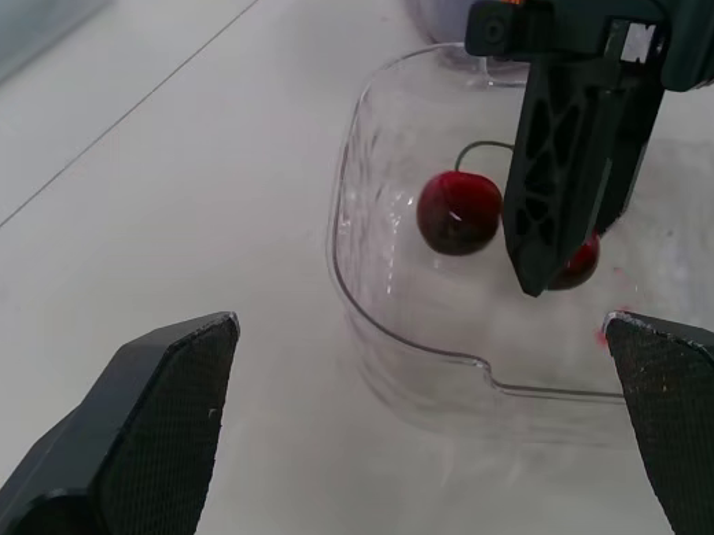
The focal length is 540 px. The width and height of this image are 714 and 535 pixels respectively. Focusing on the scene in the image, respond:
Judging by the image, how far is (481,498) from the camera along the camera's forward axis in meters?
0.19

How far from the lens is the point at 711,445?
0.07 m

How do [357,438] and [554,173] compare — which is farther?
[357,438]

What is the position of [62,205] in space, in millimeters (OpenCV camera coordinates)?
(-157, -33, 292)

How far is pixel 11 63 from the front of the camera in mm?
363

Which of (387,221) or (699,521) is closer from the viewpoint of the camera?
(699,521)

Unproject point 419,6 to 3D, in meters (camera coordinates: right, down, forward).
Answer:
(0.040, -0.165, 0.345)

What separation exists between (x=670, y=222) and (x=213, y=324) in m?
0.24

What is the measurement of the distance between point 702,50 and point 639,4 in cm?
1.9

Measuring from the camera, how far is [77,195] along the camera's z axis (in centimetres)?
29.5

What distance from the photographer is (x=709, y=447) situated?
0.226 ft

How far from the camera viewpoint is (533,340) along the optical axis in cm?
22.0

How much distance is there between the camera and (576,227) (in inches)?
6.64

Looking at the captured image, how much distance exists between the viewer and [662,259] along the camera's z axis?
242 millimetres

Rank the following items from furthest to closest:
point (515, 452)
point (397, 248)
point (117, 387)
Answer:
point (397, 248)
point (515, 452)
point (117, 387)

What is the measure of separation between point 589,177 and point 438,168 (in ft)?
0.44

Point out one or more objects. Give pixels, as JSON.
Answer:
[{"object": "clear bowl", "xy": [338, 235]}]

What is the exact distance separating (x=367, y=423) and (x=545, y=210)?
0.335 ft
